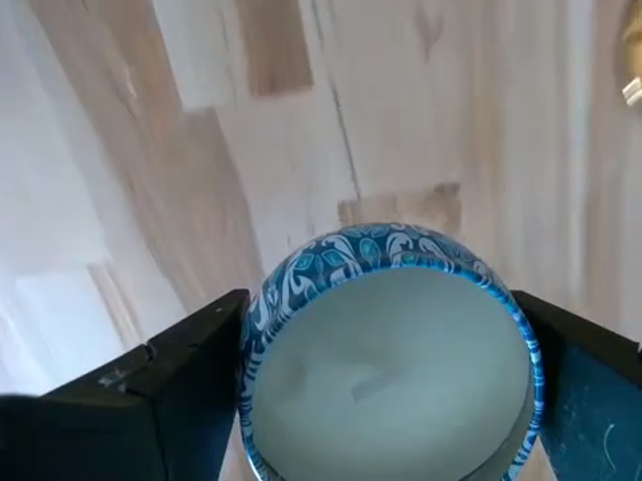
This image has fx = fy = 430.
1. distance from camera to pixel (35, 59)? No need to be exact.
Roughly 14 cm from the viewpoint.
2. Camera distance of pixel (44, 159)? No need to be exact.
Close to 15 cm.
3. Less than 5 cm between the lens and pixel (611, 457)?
no
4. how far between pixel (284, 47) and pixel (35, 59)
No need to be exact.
I'd say 8 cm.
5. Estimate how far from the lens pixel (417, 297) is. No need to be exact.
Pixel (417, 297) sits about 8 cm away.
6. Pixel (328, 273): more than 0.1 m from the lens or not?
no
